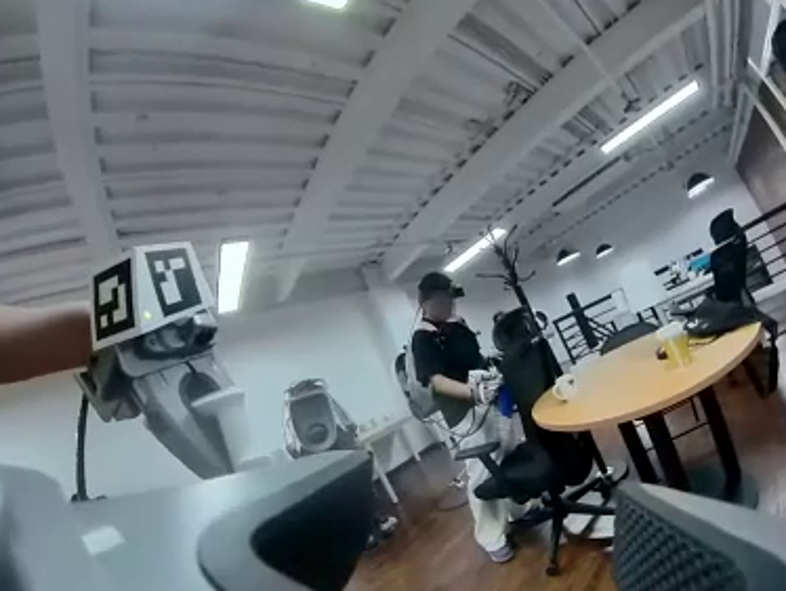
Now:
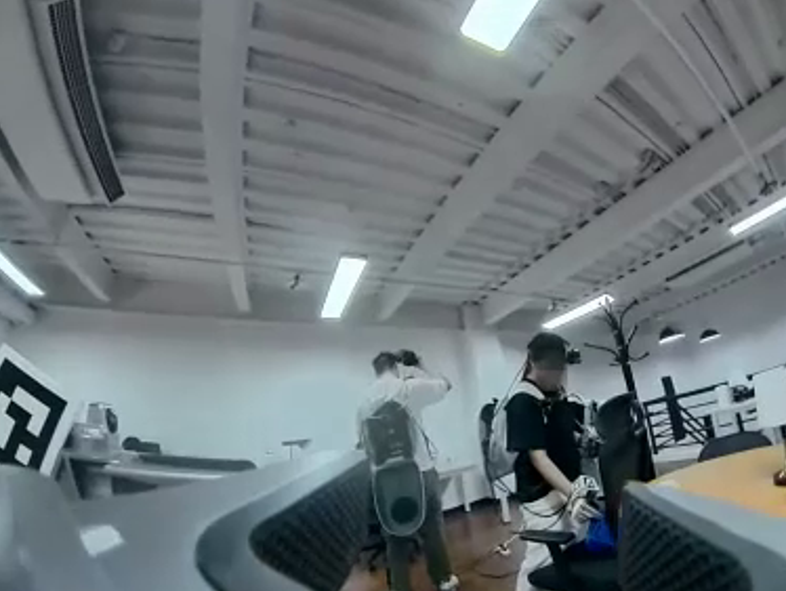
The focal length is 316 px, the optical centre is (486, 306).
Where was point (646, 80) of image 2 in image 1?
[499, 15]
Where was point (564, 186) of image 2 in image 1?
[434, 129]
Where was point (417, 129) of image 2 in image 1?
[273, 96]
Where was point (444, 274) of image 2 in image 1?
[334, 239]
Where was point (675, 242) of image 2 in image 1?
[555, 168]
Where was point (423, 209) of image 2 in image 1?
[296, 177]
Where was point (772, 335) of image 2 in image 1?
[662, 241]
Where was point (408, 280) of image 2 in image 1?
[298, 253]
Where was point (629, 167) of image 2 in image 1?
[496, 102]
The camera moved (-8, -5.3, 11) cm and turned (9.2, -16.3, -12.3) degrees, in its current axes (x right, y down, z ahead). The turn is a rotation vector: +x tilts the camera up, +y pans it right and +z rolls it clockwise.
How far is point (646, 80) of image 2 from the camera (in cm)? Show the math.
Same point in image 1: (499, 15)
Lens distortion: too large to triangulate
Depth by eye ≈ 171.0 cm
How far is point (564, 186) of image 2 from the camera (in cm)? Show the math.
Same point in image 1: (434, 129)
Lens distortion: too large to triangulate
Depth by eye ≈ 265.6 cm
